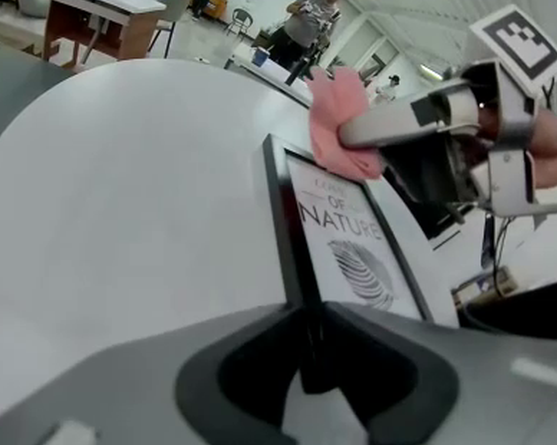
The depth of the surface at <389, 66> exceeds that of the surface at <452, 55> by 55.5 inches.
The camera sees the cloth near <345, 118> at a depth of 6.4 inches.
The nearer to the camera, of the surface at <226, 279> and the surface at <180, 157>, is the surface at <226, 279>.
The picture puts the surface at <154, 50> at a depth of 76.6 inches.
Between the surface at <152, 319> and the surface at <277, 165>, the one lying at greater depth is the surface at <277, 165>.
